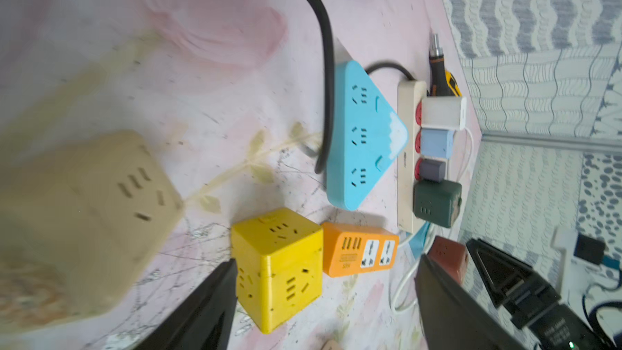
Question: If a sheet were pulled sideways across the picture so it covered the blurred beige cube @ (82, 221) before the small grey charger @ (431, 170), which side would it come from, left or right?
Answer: Left

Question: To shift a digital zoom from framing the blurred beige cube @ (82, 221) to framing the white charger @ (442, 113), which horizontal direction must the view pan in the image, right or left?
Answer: Right

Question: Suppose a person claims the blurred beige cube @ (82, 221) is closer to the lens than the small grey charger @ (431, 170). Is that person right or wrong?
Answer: Right

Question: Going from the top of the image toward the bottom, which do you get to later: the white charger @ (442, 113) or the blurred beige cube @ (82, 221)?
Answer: The blurred beige cube

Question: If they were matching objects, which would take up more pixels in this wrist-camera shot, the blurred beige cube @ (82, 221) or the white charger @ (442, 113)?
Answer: The blurred beige cube

